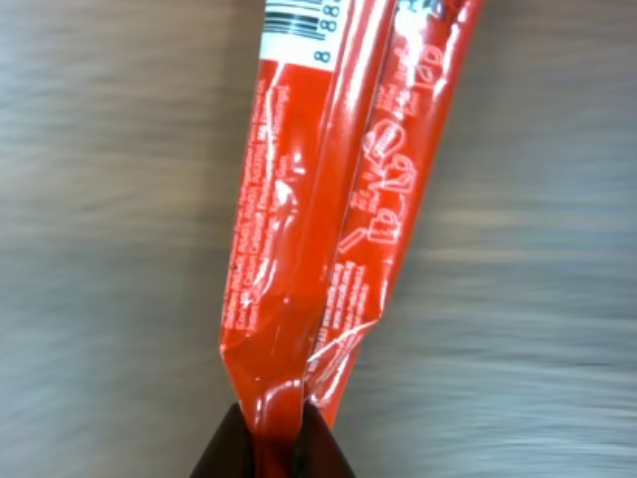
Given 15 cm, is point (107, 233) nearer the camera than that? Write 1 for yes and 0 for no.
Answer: 1
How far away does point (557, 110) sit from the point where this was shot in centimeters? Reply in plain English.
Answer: Along the camera's viewing axis, point (557, 110) is 8.8 cm out.
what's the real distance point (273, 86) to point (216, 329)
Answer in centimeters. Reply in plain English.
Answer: The segment joining point (273, 86) and point (216, 329) has a length of 4.6 cm.
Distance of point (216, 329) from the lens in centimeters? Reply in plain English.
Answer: From where the picture was taken, point (216, 329) is about 9.4 cm away.
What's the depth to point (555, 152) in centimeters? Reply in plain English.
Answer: In this image, the depth of point (555, 152) is roughly 9.0 cm.
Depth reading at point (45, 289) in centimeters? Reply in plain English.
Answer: Relative to the camera, point (45, 289) sits at a depth of 8.8 cm.
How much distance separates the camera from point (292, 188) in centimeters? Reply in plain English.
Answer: Along the camera's viewing axis, point (292, 188) is 7.7 cm out.
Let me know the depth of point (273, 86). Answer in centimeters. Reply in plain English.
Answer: The camera depth at point (273, 86) is 7.5 cm.
